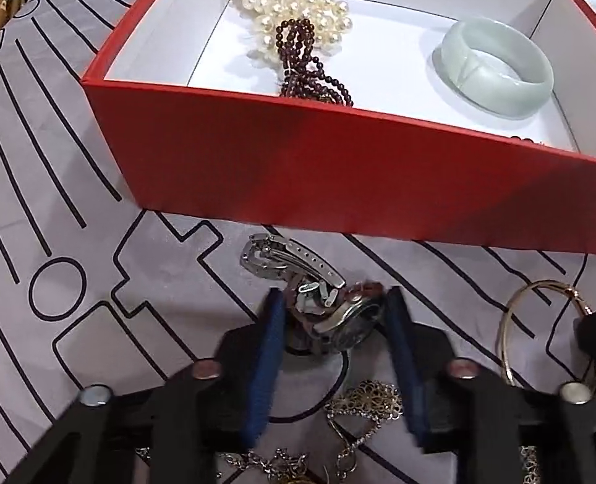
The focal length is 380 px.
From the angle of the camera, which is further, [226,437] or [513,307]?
[513,307]

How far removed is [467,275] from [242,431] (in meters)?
0.109

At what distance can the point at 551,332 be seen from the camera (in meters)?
0.132

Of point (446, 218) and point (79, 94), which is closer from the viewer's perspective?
point (446, 218)

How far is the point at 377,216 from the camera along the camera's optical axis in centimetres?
13.0

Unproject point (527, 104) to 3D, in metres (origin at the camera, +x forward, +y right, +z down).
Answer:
(0.170, 0.124, -0.072)

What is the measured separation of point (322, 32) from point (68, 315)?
17.1 centimetres

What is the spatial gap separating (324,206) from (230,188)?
0.031 meters

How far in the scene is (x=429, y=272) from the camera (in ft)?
0.460

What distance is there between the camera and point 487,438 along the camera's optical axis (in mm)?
55

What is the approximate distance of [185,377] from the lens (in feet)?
0.256

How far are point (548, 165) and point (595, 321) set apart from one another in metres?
0.083

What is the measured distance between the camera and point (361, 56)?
7.48 inches

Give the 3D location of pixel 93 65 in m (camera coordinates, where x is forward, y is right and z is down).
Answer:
(0.086, -0.058, -0.047)

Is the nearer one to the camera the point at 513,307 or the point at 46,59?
the point at 513,307

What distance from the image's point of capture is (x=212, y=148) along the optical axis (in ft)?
0.336

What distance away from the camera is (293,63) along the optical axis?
6.57 inches

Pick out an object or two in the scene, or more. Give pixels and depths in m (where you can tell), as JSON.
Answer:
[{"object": "pale green bangle", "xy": [494, 66]}, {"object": "red box", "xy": [395, 180], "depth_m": 0.107}, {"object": "pearl strand", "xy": [293, 4]}, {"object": "silver wristwatch", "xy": [327, 304], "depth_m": 0.121}]
